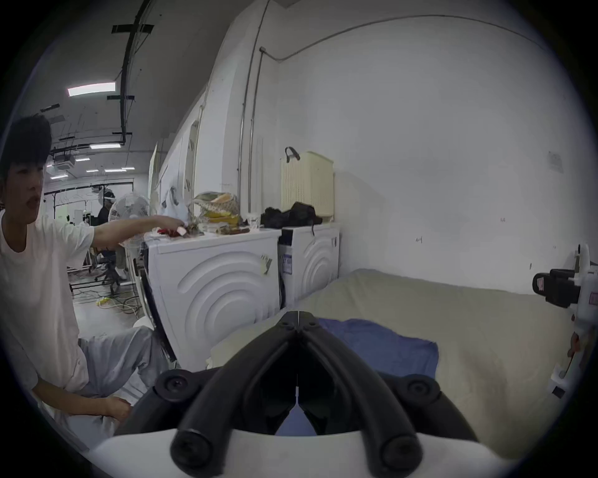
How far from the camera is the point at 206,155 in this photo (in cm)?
165.5

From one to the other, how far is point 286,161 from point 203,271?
0.951 m

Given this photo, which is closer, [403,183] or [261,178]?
[403,183]

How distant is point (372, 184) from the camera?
1.242 meters

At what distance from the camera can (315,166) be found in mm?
1130

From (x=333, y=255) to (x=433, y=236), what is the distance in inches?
29.30

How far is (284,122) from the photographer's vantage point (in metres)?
1.744

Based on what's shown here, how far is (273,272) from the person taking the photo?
0.814 meters

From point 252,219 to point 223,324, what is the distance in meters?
0.473

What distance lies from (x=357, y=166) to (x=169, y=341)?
1585 millimetres

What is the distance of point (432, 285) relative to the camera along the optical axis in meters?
0.921

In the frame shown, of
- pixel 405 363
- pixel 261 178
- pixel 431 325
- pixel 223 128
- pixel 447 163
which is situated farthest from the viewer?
pixel 261 178

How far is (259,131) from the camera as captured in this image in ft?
5.405

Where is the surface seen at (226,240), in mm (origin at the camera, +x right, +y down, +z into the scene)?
(-267, 2, 615)

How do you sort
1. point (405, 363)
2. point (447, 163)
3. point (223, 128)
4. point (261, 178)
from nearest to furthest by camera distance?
point (405, 363)
point (447, 163)
point (223, 128)
point (261, 178)

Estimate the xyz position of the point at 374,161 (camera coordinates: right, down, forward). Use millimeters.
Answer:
(582, -607, 1201)

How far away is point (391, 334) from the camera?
52.2 cm

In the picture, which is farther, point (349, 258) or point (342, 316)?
point (349, 258)

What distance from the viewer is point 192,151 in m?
1.990

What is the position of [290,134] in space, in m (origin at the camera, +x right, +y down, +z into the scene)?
(-0.099, -1.150, 1.710)

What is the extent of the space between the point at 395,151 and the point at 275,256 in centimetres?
113.7

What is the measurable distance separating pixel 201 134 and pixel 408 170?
2.314 m

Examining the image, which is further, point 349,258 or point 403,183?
point 349,258
